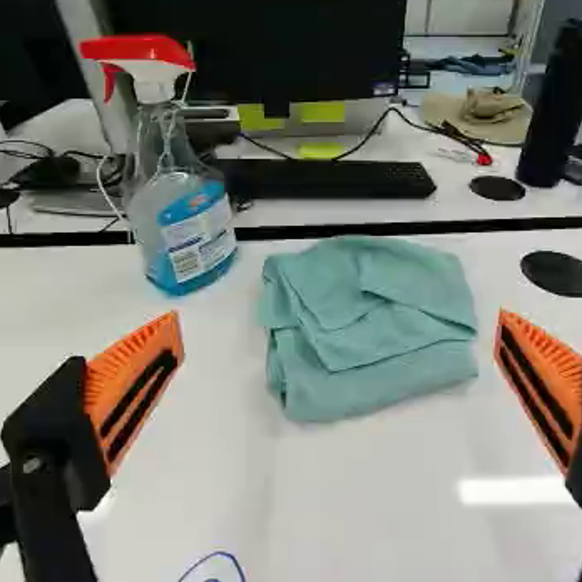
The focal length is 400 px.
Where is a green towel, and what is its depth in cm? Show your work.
Pixel: (373, 350)
Opposite edges: (266, 344), (473, 300)
Size in pixels = √((473 − 266)² + (344 − 300)²) = 212 px
True size ≈ 21.9 cm
Depth = focal length × true size ÷ size in pixels = 400 × 21.9 ÷ 212 = 41.3 cm
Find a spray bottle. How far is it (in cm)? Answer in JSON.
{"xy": [183, 211], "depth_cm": 42.1}
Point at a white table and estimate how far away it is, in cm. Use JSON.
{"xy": [370, 514], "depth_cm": 27.7}
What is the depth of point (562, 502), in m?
0.282
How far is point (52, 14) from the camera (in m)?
0.479
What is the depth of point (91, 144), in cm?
73.3
